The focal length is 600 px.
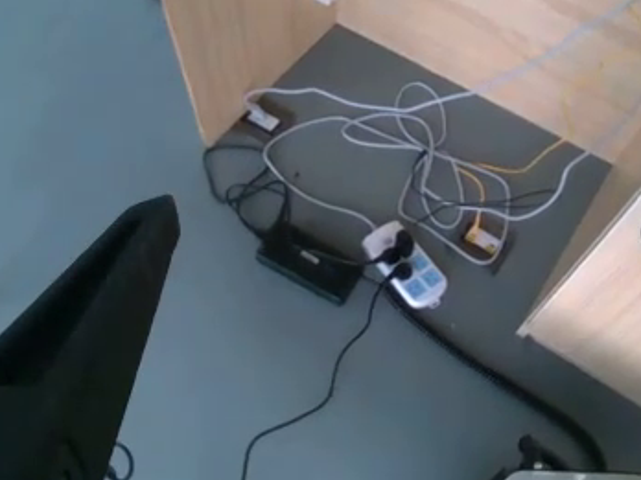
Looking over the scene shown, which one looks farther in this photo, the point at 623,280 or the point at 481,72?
the point at 481,72

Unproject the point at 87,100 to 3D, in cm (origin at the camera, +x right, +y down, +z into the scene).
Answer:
(-45.0, -27.4, 124.9)

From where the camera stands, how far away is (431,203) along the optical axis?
1.131 metres

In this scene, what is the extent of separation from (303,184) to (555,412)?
59.1cm

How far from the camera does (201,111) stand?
1.118 m

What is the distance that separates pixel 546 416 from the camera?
97.8cm

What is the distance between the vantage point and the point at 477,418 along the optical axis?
978mm

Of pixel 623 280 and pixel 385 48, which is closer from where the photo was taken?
pixel 623 280

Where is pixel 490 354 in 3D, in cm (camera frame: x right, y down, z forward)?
(28.9, 19.2, 101.9)

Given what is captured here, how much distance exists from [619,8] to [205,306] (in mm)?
828

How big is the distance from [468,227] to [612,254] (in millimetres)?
391

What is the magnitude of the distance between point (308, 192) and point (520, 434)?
557 mm

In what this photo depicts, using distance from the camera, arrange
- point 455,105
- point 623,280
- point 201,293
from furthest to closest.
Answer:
point 455,105 > point 201,293 > point 623,280

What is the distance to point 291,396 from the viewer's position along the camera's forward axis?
0.994 m

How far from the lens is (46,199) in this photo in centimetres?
115.0

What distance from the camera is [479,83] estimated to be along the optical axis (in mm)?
1212

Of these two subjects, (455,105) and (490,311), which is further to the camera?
(455,105)

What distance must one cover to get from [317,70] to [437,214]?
1.313ft

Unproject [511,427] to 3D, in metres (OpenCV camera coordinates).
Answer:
(0.309, 0.303, 0.972)

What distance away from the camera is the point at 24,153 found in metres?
1.194

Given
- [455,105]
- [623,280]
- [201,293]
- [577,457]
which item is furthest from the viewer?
[455,105]

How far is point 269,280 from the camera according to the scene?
1082 mm

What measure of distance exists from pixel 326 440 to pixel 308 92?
670 millimetres
